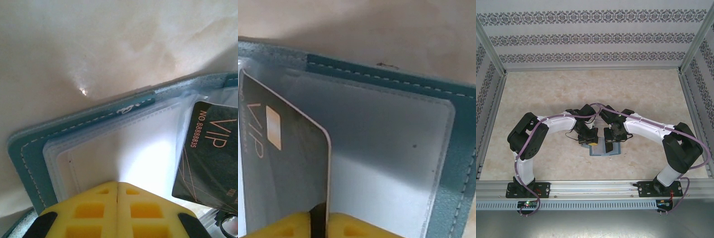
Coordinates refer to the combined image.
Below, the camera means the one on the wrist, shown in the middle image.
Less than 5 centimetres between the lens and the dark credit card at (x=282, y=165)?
No

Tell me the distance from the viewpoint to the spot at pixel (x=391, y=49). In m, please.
0.118 metres

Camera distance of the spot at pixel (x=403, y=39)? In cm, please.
11.7 centimetres

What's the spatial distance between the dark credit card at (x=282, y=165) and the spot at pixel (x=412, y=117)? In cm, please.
4.6 centimetres

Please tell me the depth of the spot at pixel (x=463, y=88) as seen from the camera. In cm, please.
12.2 centimetres

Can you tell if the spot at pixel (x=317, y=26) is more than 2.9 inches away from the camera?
Yes

